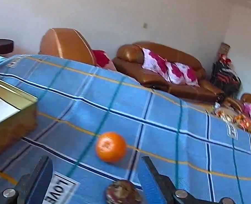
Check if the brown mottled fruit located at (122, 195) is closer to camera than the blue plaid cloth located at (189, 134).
Yes
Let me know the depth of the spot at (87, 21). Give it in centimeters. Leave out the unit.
231.3
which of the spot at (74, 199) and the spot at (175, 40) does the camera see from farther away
spot at (175, 40)
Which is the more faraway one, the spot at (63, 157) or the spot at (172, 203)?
spot at (63, 157)
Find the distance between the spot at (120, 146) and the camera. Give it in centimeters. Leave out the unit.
23.6
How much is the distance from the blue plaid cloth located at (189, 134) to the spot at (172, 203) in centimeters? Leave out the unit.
29.8
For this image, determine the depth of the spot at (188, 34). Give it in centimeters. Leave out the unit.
321.1
